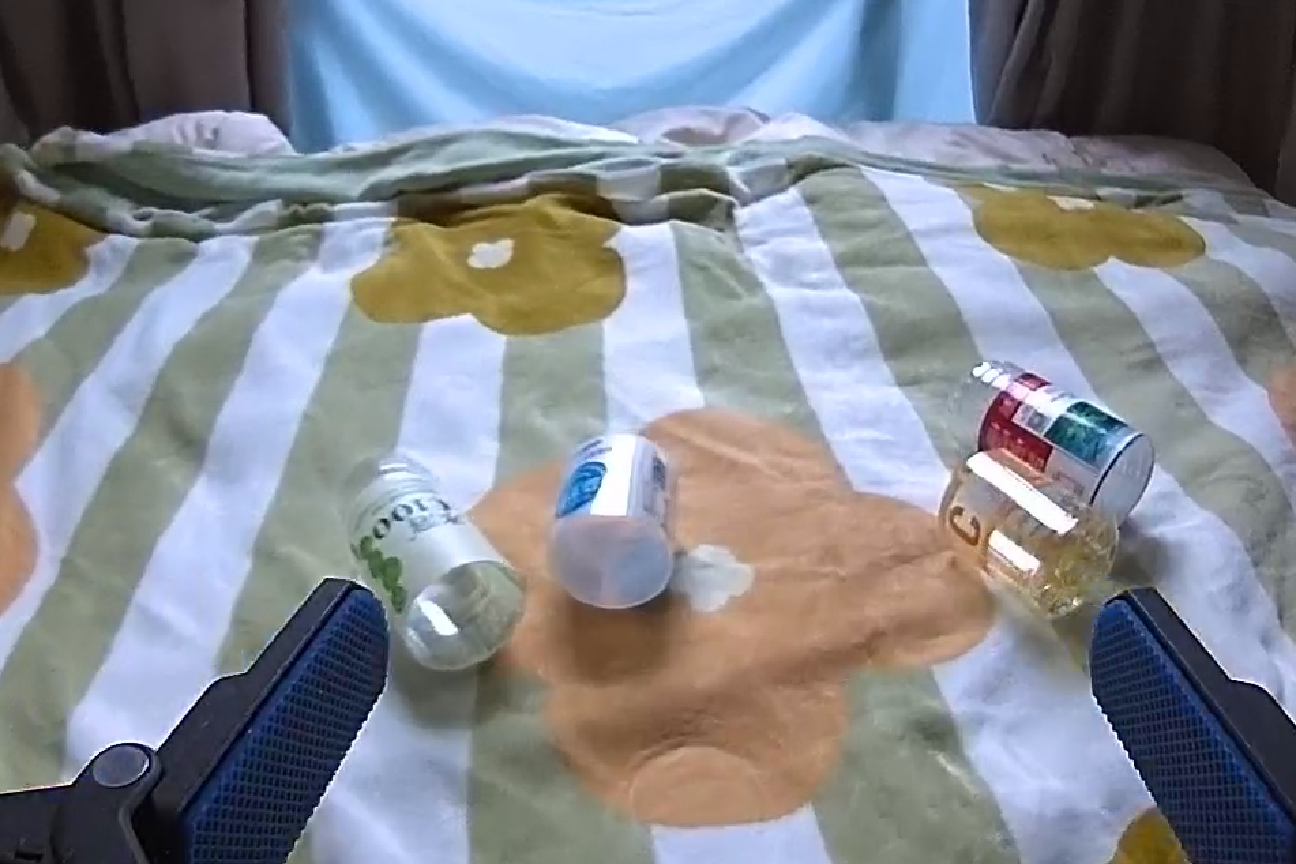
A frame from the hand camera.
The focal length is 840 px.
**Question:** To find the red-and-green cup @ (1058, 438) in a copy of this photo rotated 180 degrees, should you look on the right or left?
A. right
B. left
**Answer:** B.

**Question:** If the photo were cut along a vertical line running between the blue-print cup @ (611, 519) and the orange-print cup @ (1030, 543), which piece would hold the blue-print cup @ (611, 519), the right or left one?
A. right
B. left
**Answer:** B.

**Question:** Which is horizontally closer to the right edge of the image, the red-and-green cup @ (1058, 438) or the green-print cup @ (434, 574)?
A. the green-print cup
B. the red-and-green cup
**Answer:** B.

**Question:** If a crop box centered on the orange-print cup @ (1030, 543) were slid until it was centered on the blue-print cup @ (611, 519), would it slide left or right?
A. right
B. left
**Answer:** B.

